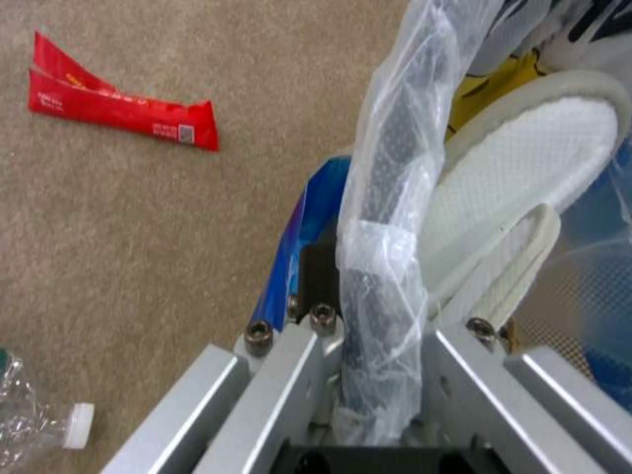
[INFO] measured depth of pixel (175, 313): 37.6 centimetres
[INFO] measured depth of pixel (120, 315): 36.3 centimetres
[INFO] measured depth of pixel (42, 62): 38.5 centimetres
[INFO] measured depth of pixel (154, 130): 41.7 centimetres
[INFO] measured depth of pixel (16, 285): 34.8 centimetres
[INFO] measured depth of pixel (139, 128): 41.5 centimetres
